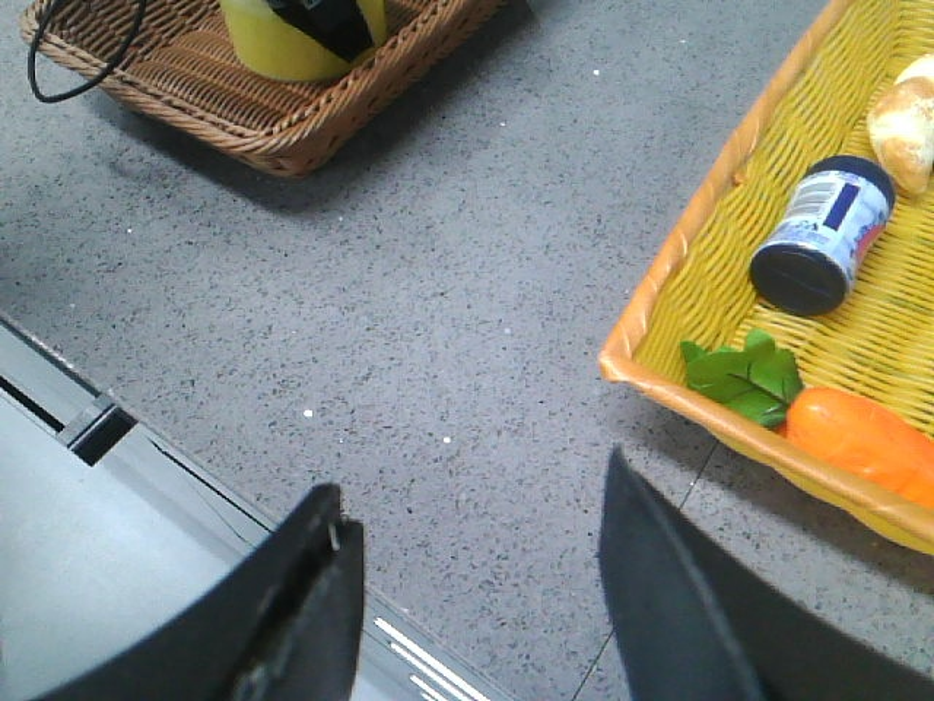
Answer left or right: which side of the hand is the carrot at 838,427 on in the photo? right
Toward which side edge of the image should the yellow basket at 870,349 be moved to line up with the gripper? left
